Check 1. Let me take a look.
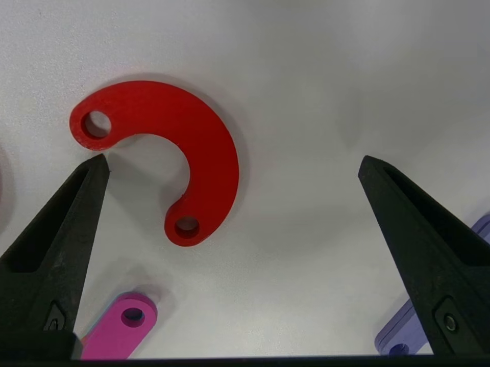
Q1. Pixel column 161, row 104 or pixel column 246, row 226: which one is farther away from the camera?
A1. Pixel column 246, row 226.

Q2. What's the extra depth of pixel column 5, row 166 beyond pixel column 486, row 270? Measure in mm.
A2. 37 mm.

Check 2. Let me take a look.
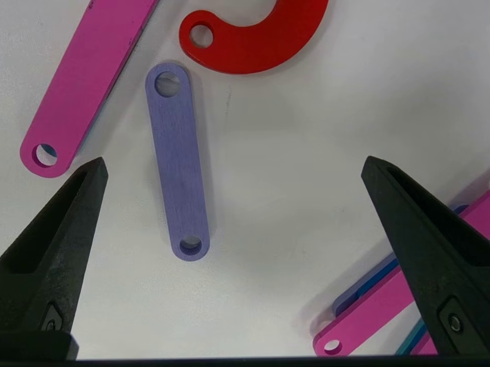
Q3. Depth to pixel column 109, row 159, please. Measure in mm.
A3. 140 mm.

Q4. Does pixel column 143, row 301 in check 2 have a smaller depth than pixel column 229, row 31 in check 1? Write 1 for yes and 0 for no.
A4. 0

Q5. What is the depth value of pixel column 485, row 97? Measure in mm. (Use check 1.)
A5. 142 mm.

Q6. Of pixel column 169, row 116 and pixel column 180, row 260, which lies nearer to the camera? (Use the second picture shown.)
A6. Pixel column 169, row 116.

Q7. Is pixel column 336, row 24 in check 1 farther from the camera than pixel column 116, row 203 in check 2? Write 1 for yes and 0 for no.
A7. 0

